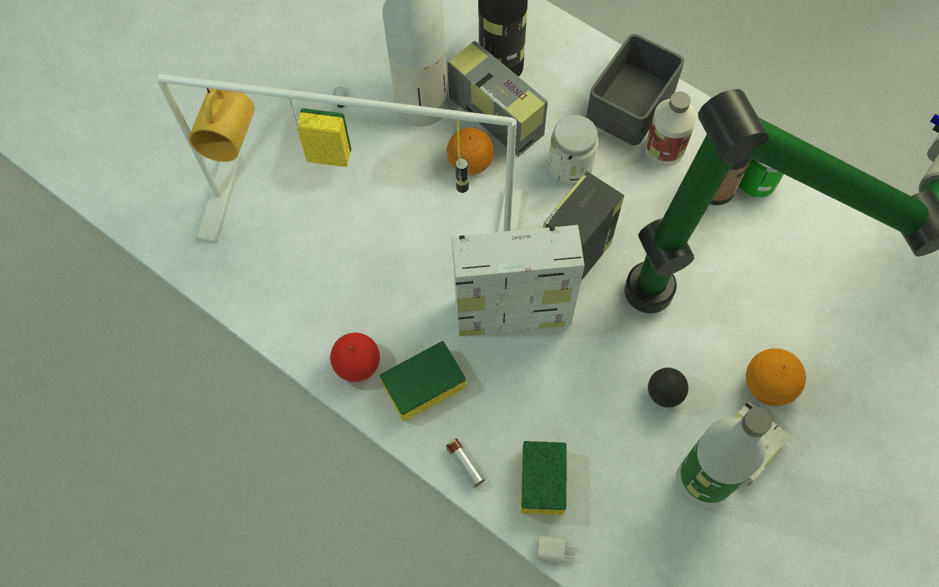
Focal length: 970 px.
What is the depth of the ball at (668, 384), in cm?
133.4
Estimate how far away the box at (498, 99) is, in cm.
153.6
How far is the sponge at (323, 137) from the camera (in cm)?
133.1
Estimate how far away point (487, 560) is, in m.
2.170
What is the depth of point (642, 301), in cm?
143.5
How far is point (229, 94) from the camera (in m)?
1.324
